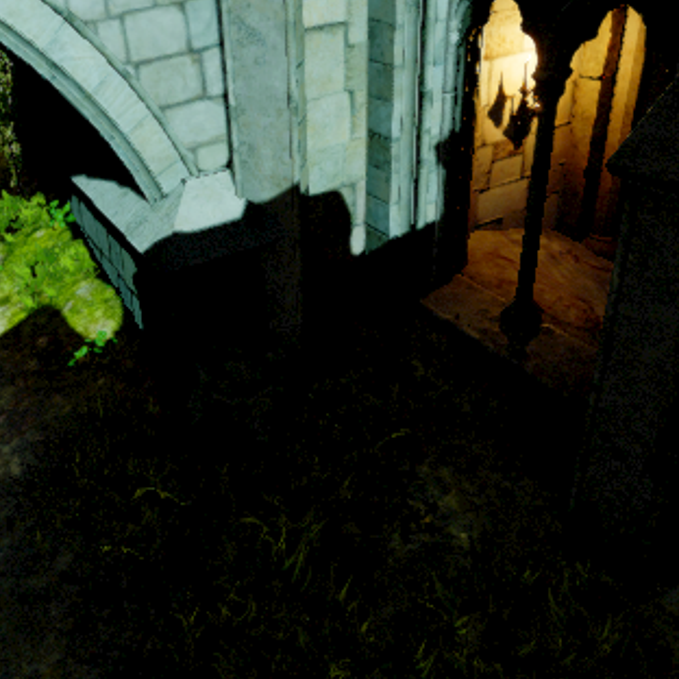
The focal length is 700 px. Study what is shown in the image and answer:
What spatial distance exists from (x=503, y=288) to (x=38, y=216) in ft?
18.6

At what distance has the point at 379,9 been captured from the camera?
5.90 meters

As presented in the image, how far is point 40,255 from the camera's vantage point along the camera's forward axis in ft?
25.9

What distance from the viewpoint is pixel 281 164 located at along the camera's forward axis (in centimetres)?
583

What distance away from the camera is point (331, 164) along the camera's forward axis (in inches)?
260

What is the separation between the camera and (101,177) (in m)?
6.93

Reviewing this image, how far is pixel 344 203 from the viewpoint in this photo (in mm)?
6926

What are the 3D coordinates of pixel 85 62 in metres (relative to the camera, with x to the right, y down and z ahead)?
(-1.99, -2.20, 5.01)

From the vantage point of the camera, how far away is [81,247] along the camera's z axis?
25.8 ft

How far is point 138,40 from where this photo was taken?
5.19 meters

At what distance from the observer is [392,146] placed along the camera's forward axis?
6439mm

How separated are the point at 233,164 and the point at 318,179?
1.01 meters

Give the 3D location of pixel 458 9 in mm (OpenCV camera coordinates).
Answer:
(966, -2774, 5763)

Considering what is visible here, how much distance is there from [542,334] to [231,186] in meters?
3.01

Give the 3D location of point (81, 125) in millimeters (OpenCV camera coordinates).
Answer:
(-3110, -2610, 7766)

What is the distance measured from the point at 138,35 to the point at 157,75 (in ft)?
1.19
